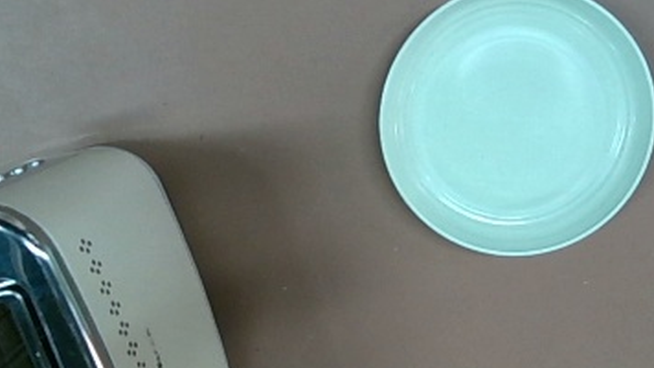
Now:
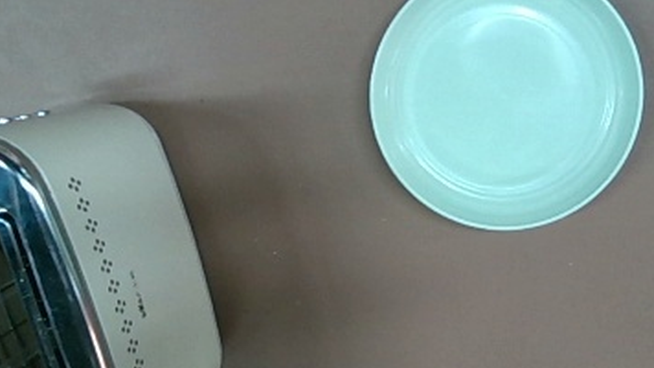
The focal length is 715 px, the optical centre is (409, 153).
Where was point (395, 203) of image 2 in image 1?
[407, 232]
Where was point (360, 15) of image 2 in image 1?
[364, 43]
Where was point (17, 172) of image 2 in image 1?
[24, 238]
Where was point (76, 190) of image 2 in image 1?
[87, 252]
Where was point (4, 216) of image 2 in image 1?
[15, 288]
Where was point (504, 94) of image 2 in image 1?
[515, 118]
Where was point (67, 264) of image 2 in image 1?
[85, 333]
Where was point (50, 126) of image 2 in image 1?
[49, 180]
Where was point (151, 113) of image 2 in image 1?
[149, 152]
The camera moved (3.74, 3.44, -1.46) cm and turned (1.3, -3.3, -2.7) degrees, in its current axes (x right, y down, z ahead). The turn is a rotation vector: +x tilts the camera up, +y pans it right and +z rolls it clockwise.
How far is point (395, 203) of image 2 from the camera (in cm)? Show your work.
Match in image 1: (407, 232)
Lens distortion: small
With the camera's turn undone = (407, 232) rotated by (-1.3, 3.3, 2.7) degrees = (444, 249)
Disparity in x = 444 - 395 = 49 px
Pixels from centre = 444 - 409 = 35 px
Depth = (focal length * move right - pixels from centre * move ahead) / disparity = (715 * 3.74 - 35 * (-1.46)) / 49 = (2674.1 - (-51.1)) / 49 = 2725.2 / 49 = 55.6 cm
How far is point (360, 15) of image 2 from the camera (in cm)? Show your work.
Match in image 1: (364, 43)
Lens distortion: small
With the camera's turn undone = (364, 43) rotated by (-1.3, 3.3, 2.7) degrees = (410, 59)
Disparity in x = 410 - 360 = 50 px
Pixels from centre = 410 - 409 = 1 px
Depth = (focal length * move right - pixels from centre * move ahead) / disparity = (715 * 3.74 - 1 * (-1.46)) / 50 = (2674.1 - (-1.46)) / 50 = 2675.56 / 50 = 53.5 cm
